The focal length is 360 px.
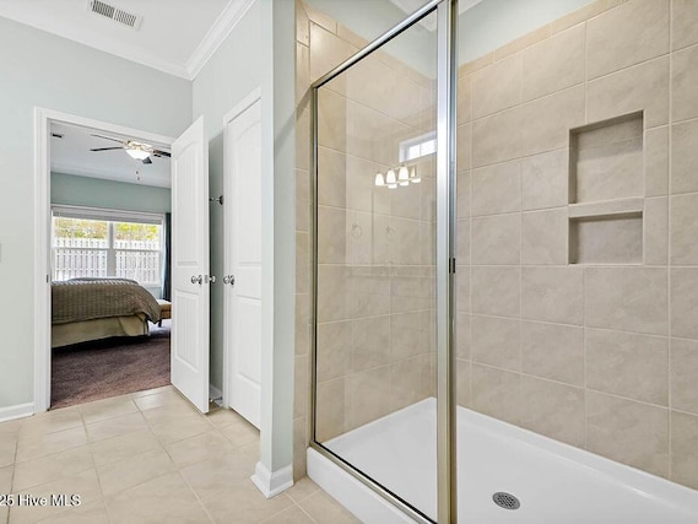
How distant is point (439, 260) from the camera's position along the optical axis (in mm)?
1191

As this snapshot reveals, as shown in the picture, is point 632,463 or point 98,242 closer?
point 632,463

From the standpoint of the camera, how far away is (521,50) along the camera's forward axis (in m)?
1.87

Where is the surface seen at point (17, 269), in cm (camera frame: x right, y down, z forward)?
(-210, 5, 234)

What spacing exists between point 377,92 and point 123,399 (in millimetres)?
2672

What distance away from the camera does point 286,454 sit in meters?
1.62

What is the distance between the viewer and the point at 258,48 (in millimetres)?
2189

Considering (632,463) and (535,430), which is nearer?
(632,463)

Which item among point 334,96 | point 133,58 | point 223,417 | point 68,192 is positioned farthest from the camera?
point 68,192

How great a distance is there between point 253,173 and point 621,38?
193 cm

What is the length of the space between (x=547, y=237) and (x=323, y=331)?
1223 mm

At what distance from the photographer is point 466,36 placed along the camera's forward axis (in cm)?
213

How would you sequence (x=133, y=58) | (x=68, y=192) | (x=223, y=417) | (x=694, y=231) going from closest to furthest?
(x=694, y=231), (x=223, y=417), (x=133, y=58), (x=68, y=192)

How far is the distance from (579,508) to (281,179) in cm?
180

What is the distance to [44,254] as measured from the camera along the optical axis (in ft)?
7.90

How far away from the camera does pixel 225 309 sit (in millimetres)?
2437

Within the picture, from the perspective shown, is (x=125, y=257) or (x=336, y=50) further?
(x=125, y=257)

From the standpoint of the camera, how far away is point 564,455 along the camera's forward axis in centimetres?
167

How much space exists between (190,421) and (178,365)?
0.63 metres

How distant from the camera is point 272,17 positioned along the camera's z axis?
5.03ft

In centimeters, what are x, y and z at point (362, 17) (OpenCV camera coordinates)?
(8, -135, 197)

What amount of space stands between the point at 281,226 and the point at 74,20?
7.42 feet

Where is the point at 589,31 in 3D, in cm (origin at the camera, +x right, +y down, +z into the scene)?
(111, -106, 161)
